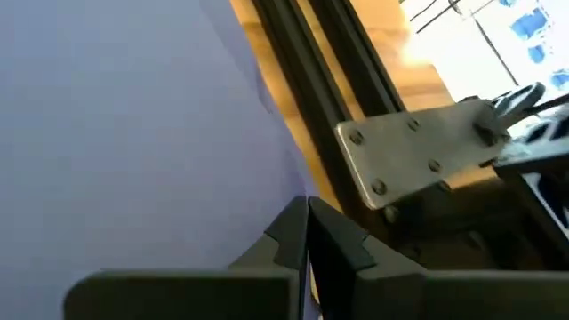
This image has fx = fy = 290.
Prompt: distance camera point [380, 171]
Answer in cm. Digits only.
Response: 15.7

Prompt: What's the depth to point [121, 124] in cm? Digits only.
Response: 13.2

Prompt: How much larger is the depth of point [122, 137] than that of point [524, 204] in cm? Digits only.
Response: 2.9

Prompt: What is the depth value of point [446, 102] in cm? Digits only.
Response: 27.5

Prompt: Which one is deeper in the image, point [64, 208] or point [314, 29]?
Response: point [314, 29]

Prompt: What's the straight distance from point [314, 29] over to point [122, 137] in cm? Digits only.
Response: 15.7

